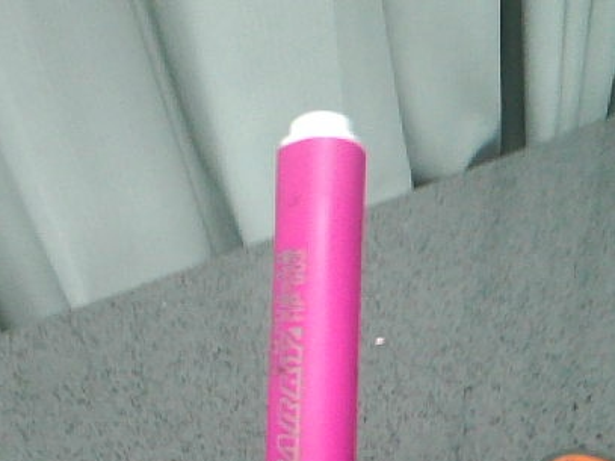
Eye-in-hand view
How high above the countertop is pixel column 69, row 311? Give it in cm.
0 cm
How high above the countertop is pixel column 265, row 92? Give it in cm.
9 cm
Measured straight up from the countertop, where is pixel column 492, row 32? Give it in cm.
7 cm
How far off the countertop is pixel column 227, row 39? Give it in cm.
12 cm
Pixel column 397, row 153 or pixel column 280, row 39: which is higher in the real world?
pixel column 280, row 39
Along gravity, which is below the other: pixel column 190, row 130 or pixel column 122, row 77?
pixel column 190, row 130
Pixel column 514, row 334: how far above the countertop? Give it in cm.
0 cm
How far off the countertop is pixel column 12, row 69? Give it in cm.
14 cm
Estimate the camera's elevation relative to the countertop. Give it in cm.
26 cm
